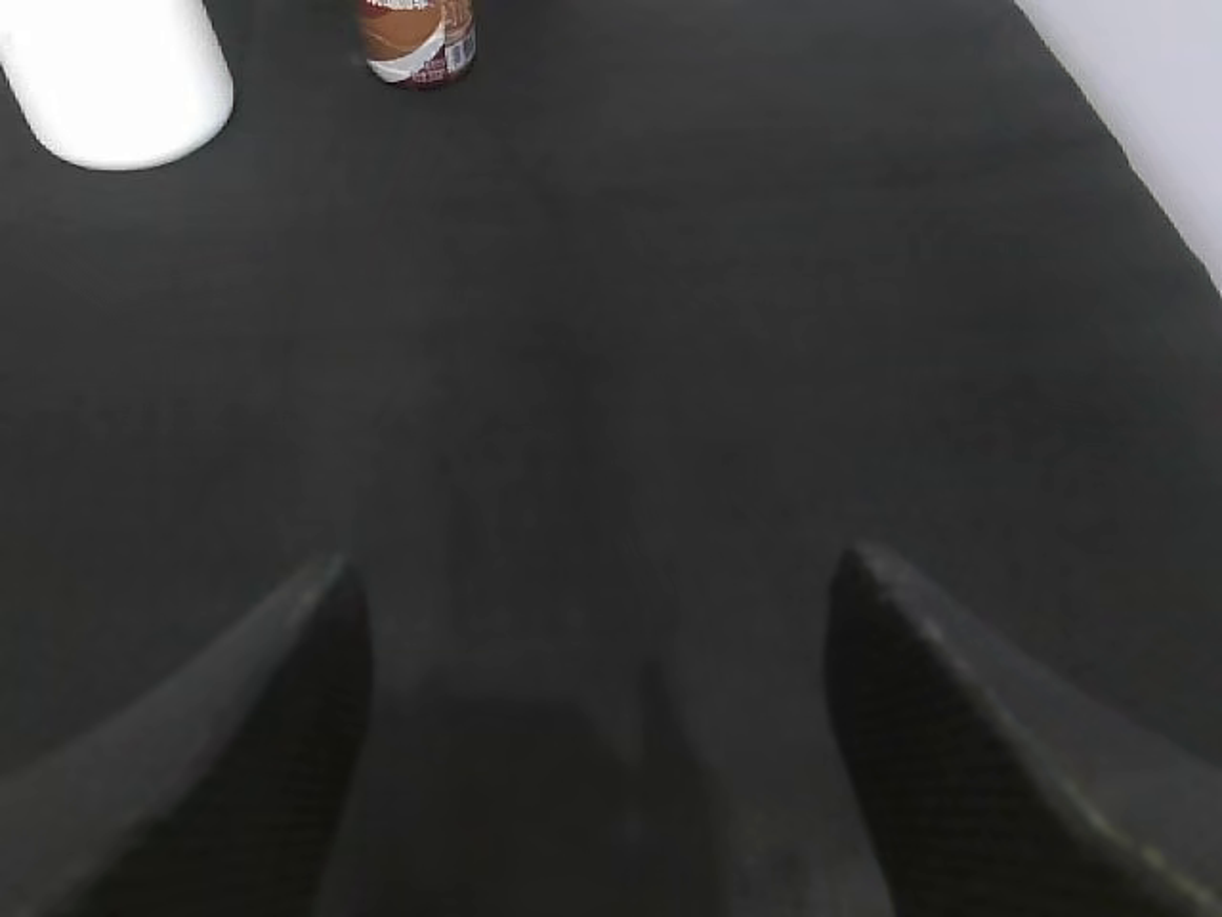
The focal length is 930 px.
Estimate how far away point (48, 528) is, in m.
0.210
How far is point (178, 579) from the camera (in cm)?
20.2
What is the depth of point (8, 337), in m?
0.243
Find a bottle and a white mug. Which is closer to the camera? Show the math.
Bottle: pixel (417, 39), depth ≈ 29.5 cm
White mug: pixel (121, 85), depth ≈ 25.9 cm
Compare the depths: 25.9 < 29.5
Closer: white mug
